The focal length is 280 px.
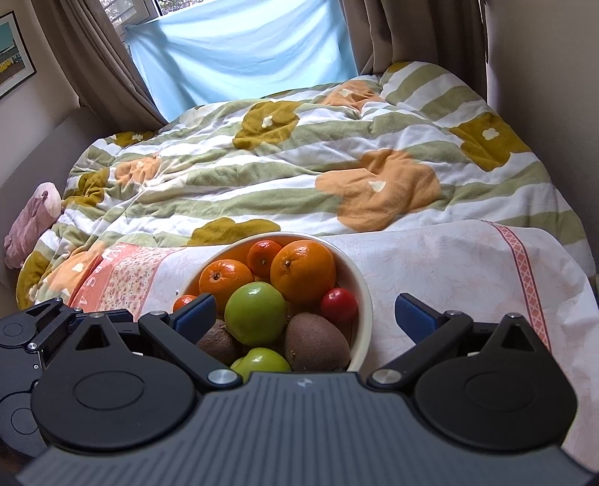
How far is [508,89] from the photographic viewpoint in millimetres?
789

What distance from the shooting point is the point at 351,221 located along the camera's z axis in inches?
22.17

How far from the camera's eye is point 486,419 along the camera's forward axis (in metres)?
0.034

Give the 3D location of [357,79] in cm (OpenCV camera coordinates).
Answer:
(22.6, -62.7, 102.5)

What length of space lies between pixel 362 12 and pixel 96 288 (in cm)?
119.0

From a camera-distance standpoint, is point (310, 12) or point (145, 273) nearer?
point (145, 273)

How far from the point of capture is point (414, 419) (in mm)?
40

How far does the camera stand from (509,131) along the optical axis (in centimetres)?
57.6

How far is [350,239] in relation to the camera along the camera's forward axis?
0.326 m

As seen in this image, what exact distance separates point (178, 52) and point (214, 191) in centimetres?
102.6

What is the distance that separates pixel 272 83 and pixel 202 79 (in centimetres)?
40.1

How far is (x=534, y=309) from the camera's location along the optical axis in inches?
7.55

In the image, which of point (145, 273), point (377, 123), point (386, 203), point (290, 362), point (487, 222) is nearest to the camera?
point (290, 362)

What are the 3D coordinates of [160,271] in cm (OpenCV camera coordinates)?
(-20.2, 5.9, 35.6)

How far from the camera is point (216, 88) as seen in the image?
4.393 feet

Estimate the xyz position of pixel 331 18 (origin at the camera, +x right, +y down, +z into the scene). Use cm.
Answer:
(13.5, -100.1, 103.8)

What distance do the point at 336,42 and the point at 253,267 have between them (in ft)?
4.238

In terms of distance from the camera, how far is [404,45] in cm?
84.3

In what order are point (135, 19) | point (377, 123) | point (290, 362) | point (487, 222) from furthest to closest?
point (135, 19) → point (377, 123) → point (487, 222) → point (290, 362)

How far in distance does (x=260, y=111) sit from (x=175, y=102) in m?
0.841

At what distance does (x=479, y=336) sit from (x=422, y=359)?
0.030m

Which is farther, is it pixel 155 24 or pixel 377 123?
pixel 155 24
